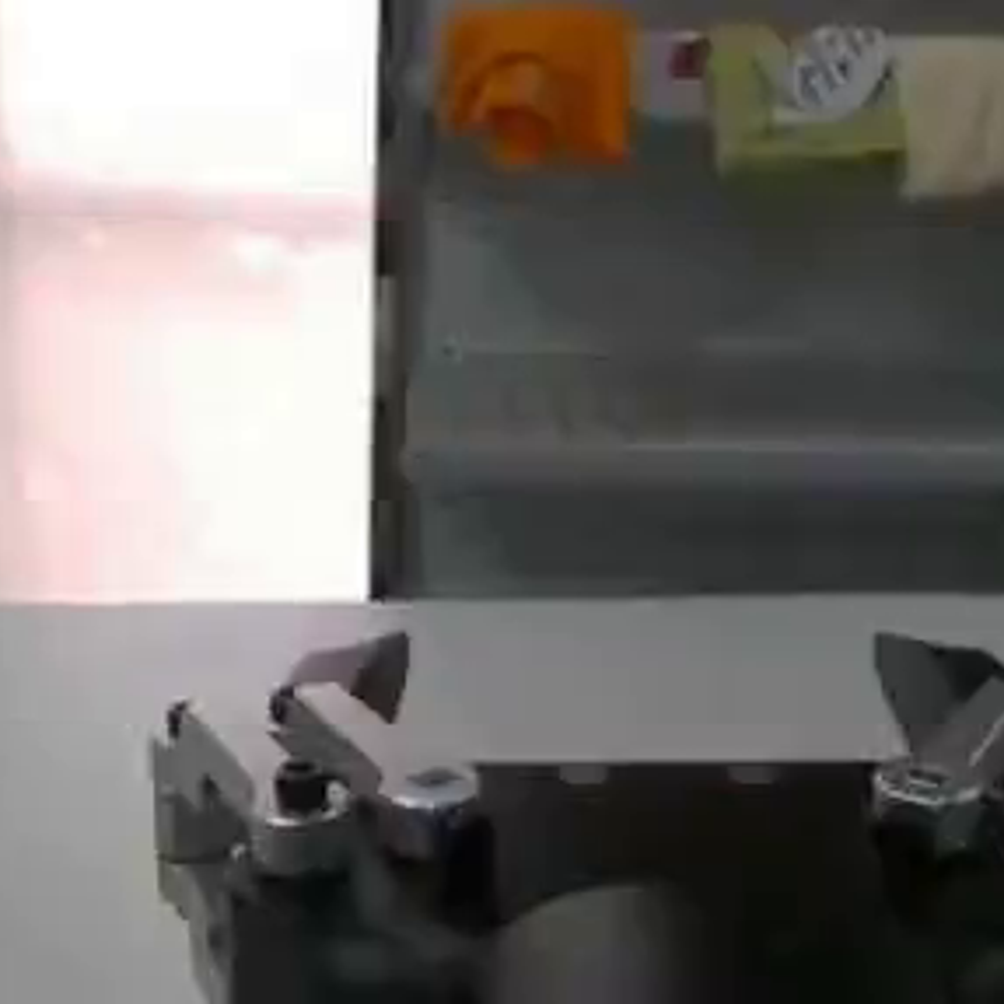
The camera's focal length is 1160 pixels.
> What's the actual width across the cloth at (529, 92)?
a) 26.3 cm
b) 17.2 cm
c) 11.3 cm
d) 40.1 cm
b) 17.2 cm
